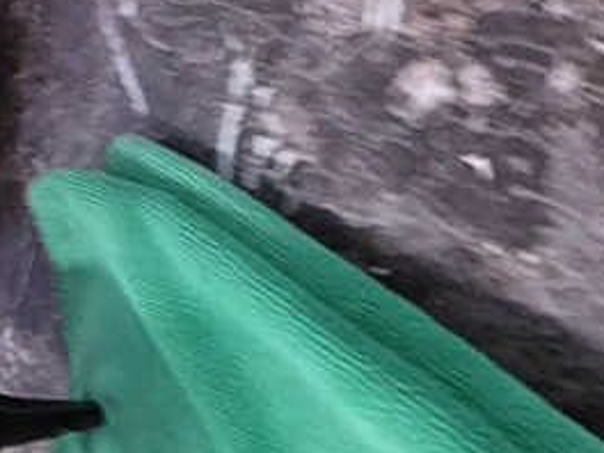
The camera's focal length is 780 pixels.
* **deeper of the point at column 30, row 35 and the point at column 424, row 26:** point at column 30, row 35
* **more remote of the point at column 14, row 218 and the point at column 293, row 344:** point at column 14, row 218
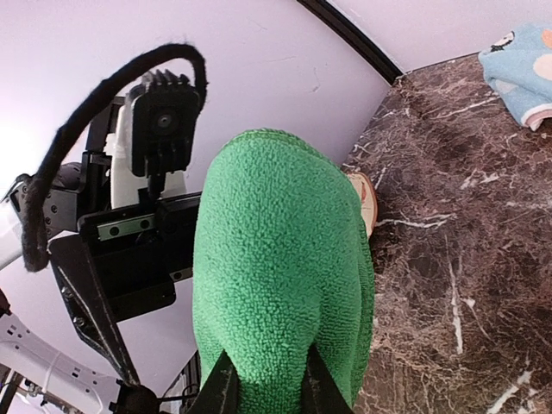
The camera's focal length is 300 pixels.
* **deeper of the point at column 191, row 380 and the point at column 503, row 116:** point at column 191, row 380
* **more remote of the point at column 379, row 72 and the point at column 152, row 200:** point at column 379, row 72
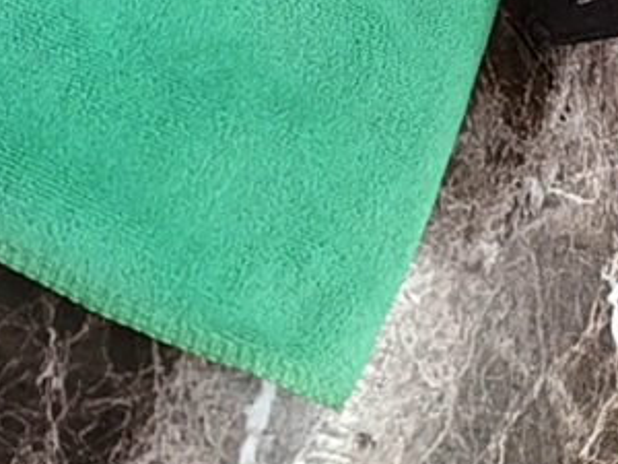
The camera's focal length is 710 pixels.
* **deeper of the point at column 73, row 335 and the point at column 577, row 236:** point at column 577, row 236
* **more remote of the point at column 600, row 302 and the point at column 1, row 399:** point at column 600, row 302
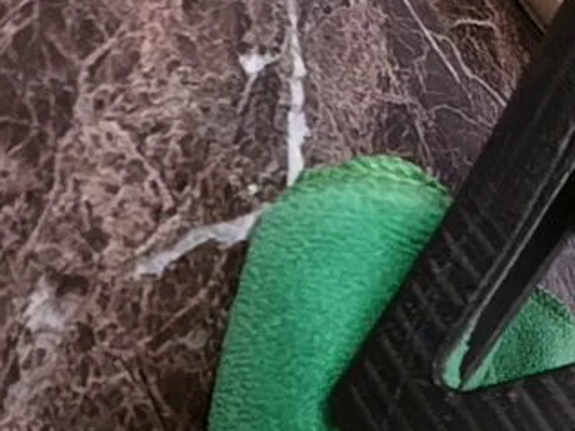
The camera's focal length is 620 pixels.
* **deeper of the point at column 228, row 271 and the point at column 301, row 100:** point at column 301, row 100
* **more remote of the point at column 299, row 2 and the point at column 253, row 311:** point at column 299, row 2
